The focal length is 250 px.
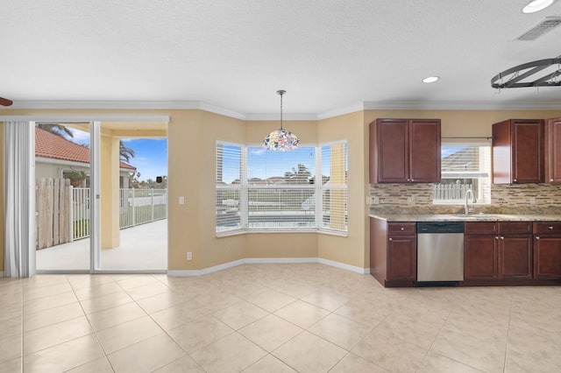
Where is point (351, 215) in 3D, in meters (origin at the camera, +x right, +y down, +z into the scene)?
(1.17, 0.49, 4.24)

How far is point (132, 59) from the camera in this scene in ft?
8.57

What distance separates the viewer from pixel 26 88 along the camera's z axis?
11.1 ft

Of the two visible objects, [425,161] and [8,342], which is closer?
[8,342]

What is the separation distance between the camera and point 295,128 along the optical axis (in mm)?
4621

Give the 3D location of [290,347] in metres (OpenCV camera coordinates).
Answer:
(0.09, 1.37, 2.17)

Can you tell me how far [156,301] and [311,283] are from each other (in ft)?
6.61

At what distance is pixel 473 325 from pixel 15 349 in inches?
164

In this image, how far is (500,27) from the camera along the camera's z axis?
6.97 ft

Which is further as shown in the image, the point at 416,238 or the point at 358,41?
the point at 416,238

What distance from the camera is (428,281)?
136 inches

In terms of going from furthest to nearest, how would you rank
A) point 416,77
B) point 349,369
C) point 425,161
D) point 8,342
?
1. point 425,161
2. point 416,77
3. point 8,342
4. point 349,369

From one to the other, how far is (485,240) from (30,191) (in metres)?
6.74

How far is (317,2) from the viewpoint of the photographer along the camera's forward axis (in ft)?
5.98

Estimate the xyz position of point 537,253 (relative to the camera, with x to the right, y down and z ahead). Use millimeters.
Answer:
(3520, 917, 3488)

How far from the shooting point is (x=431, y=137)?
3.72 metres

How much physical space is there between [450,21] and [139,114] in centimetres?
405

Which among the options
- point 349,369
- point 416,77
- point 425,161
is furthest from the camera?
point 425,161

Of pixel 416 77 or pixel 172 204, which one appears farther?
pixel 172 204

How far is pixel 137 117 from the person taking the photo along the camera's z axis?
392 cm

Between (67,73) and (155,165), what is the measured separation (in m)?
1.72

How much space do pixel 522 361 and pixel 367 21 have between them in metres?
2.95

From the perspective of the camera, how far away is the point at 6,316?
2688 mm
